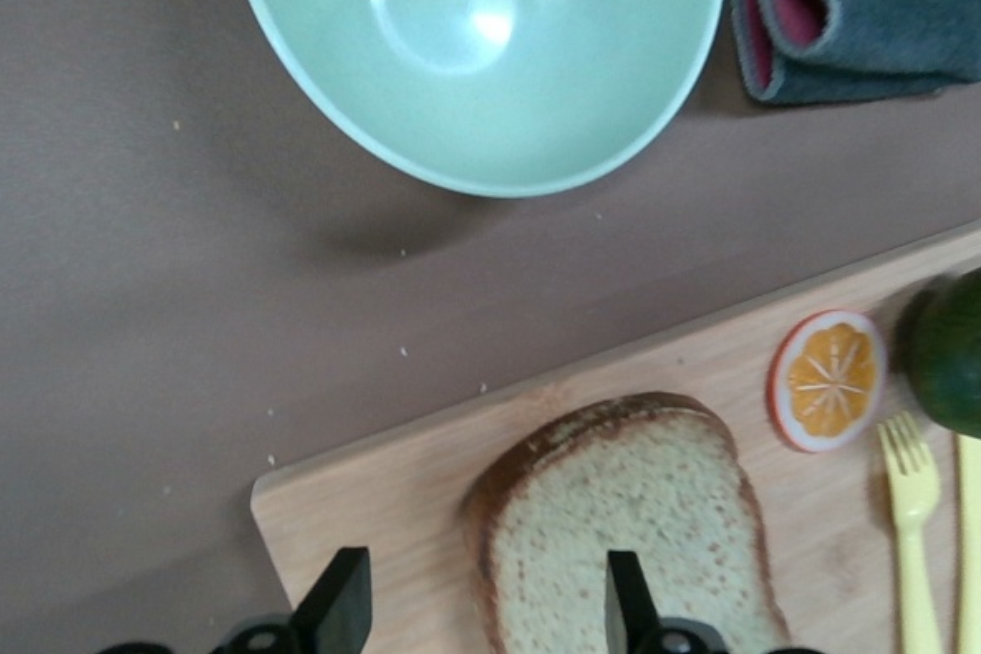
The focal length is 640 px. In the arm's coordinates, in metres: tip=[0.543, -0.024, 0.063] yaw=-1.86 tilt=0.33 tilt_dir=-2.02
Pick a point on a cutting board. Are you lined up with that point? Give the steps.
Cutting board: pixel (385, 494)
Going straight down, the gripper lands at: (446, 498)
Error right in the picture ≈ -0.021 m
Error up in the picture ≈ 0.004 m
Picture right, in the arm's axes = (cos(yaw), sin(yaw)) = (cos(-1.86), sin(-1.86)) = (-0.285, -0.958)
Picture up, in the arm's axes = (-sin(yaw), cos(yaw)) = (0.958, -0.285)
Move = error right × picture right + error up × picture up = -0.021 × (-0.285, -0.958) + 0.004 × (0.958, -0.285) = (0.010, 0.019) m
Target = tip + move = (0.543, -0.024) + (0.010, 0.019) = (0.553, -0.005) m
Distance to move = √(0.010² + 0.019²) = 0.021 m
Lined up (within 0.02 m)? 0.021 ≥ 0.02, so no
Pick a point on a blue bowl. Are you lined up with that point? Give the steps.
Blue bowl: pixel (494, 72)
Going straight down, the gripper lands at: (446, 498)
Error right in the picture ≈ 0.018 m
Error up in the picture ≈ 0.138 m
Picture right, in the arm's axes = (cos(yaw), sin(yaw)) = (cos(-1.86), sin(-1.86)) = (-0.285, -0.958)
Picture up, in the arm's axes = (-sin(yaw), cos(yaw)) = (0.958, -0.285)
Move = error right × picture right + error up × picture up = 0.018 × (-0.285, -0.958) + 0.138 × (0.958, -0.285) = (0.127, -0.057) m
Target = tip + move = (0.543, -0.024) + (0.127, -0.057) = (0.670, -0.081) m
Distance to move = √(0.127² + (-0.057)²) = 0.139 m
Lined up (within 0.02 m)? 0.139 ≥ 0.02, so no
